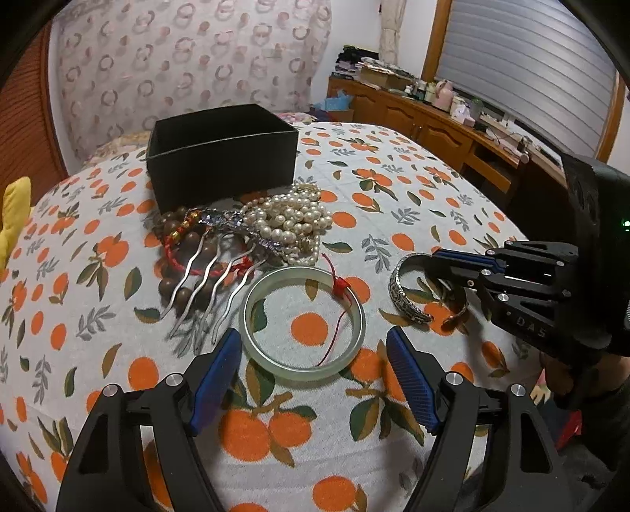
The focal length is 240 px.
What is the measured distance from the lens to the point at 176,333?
118 millimetres

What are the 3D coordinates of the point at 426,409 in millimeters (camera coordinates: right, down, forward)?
(36, 46, 63)

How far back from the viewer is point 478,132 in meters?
1.05

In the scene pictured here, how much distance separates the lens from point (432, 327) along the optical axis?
145 millimetres

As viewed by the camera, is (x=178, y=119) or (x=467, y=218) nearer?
(x=178, y=119)

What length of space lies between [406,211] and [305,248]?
0.12 metres

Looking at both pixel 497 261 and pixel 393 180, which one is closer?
pixel 497 261

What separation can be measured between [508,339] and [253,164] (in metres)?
0.26

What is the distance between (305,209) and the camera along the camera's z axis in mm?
185

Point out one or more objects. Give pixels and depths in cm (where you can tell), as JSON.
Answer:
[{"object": "pale green jade bangle", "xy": [301, 315]}, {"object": "pearl necklace", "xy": [291, 221]}, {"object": "silver hair comb", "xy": [213, 284], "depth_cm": 13.4}, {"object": "open black box", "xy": [223, 154], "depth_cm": 16.5}]

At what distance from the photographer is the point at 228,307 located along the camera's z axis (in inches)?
5.28

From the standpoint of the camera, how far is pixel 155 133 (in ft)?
0.63

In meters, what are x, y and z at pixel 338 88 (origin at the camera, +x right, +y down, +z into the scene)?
(0.206, -1.603, 1.718)

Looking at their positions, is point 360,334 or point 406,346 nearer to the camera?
point 406,346

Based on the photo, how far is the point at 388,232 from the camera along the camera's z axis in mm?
201

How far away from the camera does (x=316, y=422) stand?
0.10m

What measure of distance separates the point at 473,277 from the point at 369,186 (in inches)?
6.02

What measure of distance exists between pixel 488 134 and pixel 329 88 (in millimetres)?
1475
